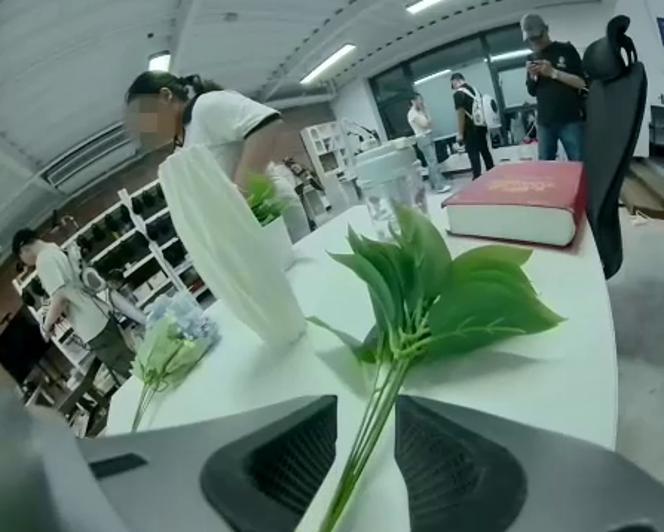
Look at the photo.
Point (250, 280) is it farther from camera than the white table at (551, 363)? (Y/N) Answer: Y
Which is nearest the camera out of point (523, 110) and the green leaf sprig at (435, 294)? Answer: the green leaf sprig at (435, 294)
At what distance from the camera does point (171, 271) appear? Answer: approx. 3127 mm
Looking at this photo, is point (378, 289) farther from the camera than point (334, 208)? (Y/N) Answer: N
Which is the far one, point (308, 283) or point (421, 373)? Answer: point (308, 283)
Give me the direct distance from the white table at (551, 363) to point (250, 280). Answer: approx. 246 mm
